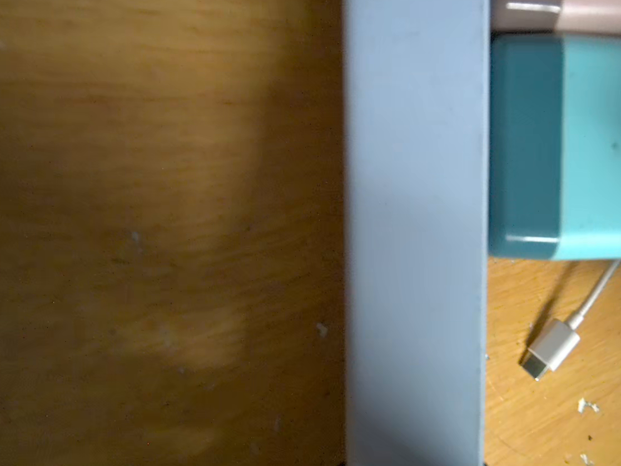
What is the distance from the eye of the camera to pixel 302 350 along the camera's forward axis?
10.3 centimetres

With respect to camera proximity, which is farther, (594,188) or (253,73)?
(253,73)

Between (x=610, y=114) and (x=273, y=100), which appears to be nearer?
(x=610, y=114)

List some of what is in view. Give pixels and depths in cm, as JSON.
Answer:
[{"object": "white strip", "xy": [416, 217], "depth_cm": 6.3}, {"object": "teal charger", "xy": [604, 149], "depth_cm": 5.8}]

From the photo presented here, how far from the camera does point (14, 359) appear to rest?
88mm

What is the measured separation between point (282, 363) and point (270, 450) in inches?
0.84

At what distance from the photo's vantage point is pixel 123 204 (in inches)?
3.67

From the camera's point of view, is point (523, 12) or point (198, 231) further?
point (198, 231)

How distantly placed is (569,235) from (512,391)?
0.305 ft

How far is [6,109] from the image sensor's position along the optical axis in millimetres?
89

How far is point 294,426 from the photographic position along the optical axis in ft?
0.33

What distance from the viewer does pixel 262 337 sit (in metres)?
0.10

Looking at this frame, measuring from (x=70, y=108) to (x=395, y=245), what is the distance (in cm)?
7.1

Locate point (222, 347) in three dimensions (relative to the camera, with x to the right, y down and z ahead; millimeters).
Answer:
(-20, 27, 98)

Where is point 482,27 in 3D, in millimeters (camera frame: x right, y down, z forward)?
(30, -33, 62)

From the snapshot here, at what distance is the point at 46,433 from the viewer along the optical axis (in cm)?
8.8

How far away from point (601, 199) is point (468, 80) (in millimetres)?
31

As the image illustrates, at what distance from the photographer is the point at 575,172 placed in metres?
0.06
